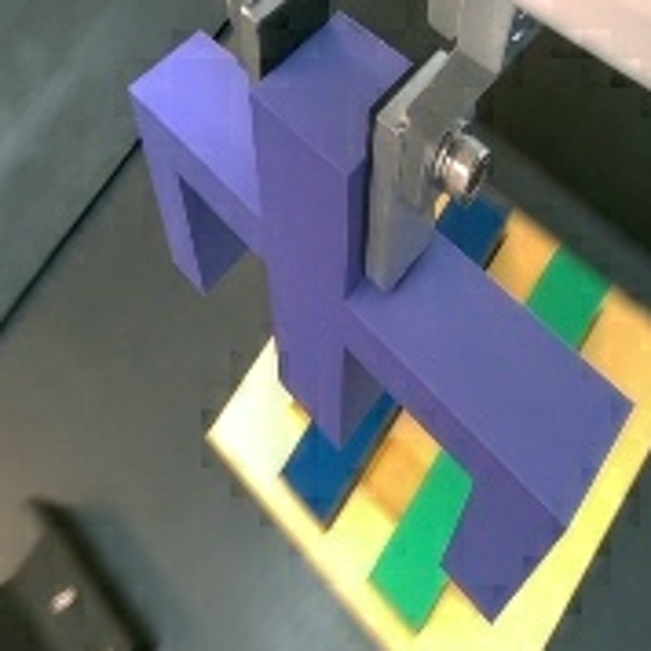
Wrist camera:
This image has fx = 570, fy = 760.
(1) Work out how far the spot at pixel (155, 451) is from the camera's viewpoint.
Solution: 46 centimetres
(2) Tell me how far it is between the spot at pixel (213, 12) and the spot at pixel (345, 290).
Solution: 48 centimetres
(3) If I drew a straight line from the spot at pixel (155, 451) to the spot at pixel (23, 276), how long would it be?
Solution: 18 centimetres
